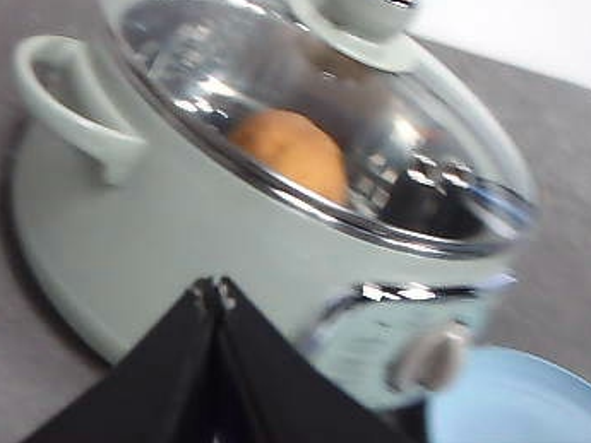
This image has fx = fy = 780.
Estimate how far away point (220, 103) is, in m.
0.46
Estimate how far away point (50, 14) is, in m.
0.62
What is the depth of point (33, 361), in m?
0.34
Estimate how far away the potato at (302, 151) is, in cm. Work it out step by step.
Actual span: about 5.9 cm
Opposite edges: (247, 118), (347, 178)
Span in the image = sqrt((347 - 247)^2 + (178 - 118)^2) = 117 px
Depth = focal length * actual span / span in the image = 780 * 5.9 / 117 = 39.3 cm
